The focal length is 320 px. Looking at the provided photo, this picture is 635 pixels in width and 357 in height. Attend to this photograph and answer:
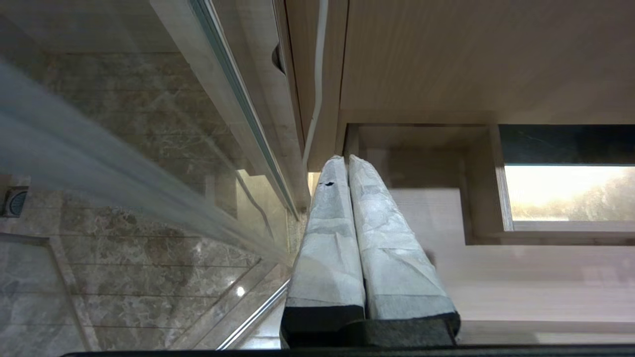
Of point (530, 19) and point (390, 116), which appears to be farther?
point (390, 116)

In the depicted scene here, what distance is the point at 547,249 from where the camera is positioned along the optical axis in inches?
25.95

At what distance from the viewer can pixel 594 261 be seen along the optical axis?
2.159ft

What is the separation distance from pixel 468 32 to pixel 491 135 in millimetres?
300

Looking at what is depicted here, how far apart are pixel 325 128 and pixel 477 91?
230 millimetres

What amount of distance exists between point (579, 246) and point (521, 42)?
1.779ft

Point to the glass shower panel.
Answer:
(124, 163)

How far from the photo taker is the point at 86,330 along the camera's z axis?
78.1cm

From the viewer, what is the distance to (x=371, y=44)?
0.34 meters

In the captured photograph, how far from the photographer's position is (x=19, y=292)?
2.477 feet

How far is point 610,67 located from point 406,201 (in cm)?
37.6

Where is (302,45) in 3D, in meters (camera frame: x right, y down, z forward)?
(-0.017, -0.148, 0.348)

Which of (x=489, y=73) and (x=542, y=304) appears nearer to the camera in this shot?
(x=489, y=73)

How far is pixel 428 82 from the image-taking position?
40.9 cm

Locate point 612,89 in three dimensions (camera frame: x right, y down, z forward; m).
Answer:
(0.393, -0.124, 0.427)

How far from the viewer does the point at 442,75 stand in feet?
1.30

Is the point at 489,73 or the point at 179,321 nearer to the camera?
the point at 489,73

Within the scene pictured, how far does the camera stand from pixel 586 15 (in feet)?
0.99
